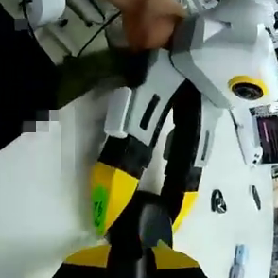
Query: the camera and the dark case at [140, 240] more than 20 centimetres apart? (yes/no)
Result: no
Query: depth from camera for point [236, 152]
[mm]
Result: approximately 476 millimetres
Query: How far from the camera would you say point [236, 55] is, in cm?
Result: approximately 9.7 centimetres
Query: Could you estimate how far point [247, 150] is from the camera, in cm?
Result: approximately 50.8 centimetres
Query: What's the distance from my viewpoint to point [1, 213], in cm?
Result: approximately 8.5 centimetres
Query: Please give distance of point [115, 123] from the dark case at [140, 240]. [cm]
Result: approximately 7.7 centimetres
